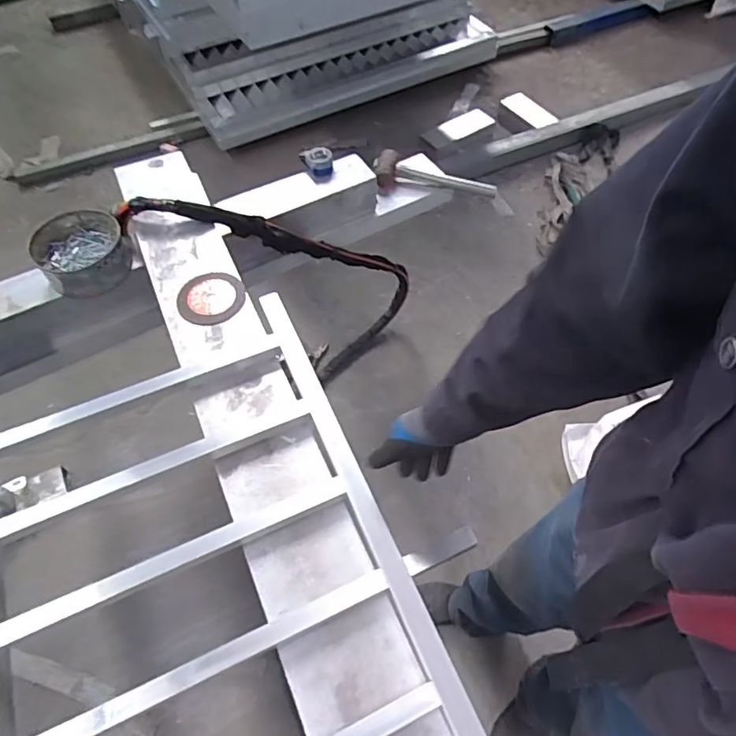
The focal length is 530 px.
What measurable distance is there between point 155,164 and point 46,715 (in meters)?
1.21

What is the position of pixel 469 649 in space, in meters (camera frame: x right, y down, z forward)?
(0.234, 0.650, 1.225)

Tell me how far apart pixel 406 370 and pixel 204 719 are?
1.03 meters

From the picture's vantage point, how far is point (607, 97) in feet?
7.76

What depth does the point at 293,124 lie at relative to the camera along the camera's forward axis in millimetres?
2643

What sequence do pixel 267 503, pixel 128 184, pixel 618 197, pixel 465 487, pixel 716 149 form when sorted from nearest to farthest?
pixel 716 149, pixel 618 197, pixel 267 503, pixel 128 184, pixel 465 487

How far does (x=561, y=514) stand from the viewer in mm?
685

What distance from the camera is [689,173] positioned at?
0.27 metres

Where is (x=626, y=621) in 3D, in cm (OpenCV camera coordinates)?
(21.0, 20.7, 43.3)

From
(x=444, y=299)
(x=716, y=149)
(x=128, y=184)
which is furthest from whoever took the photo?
(x=444, y=299)

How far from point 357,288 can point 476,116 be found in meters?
1.23

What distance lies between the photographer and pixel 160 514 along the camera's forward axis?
53.41 inches

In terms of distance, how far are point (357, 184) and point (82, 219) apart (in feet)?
1.92

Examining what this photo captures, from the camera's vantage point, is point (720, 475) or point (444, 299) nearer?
point (720, 475)

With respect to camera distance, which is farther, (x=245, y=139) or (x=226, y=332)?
(x=245, y=139)

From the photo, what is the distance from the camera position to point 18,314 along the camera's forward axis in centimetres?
101.3

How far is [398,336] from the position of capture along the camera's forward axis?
174.3 cm

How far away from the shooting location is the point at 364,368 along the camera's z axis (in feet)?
5.48

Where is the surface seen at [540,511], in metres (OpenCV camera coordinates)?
(0.456, 0.379, 1.408)

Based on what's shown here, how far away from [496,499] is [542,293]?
41.91 inches

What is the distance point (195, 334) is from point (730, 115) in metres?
0.81

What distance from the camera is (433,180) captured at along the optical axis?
1.34 meters

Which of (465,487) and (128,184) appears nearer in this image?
(128,184)
